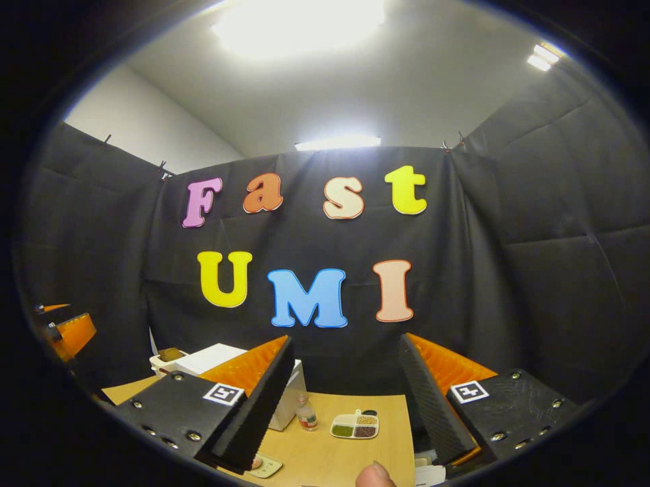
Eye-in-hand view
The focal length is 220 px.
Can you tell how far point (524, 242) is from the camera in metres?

~0.464m

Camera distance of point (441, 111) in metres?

~1.564m

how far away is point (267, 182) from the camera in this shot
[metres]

~0.984m

